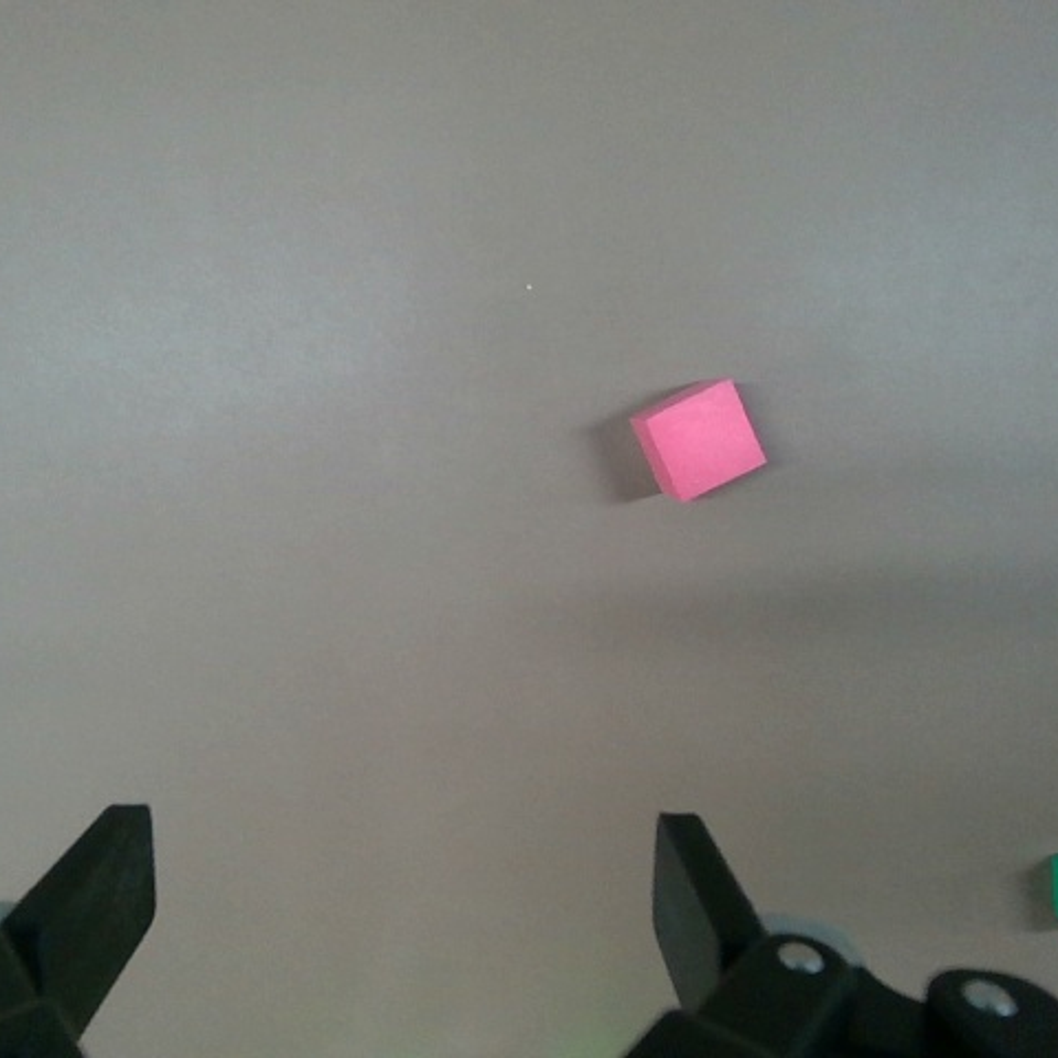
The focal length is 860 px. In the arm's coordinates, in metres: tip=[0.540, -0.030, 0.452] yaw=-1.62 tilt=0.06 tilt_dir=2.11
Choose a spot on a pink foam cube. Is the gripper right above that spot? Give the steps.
Pink foam cube: at (699, 441)
Going straight down, the gripper lands at: (474, 549)
Gap right in the picture ≈ 0.147 m
Gap up in the picture ≈ 0.074 m
Picture right, in the arm's axes = (cos(yaw), sin(yaw)) = (cos(-1.62), sin(-1.62)) = (-0.049, -0.999)
Picture up, in the arm's axes = (-sin(yaw), cos(yaw)) = (0.999, -0.049)
Move = gap right · picture right + gap up · picture up = 0.147 · (-0.049, -0.999) + 0.074 · (0.999, -0.049) = (0.067, -0.150) m
Target = tip + move = (0.540, -0.030) + (0.067, -0.150) = (0.607, -0.180) m
Distance to move = √(0.067² + (-0.150)²) = 0.164 m
Lined up (within 0.02 m)? 0.164 ≥ 0.02, so no
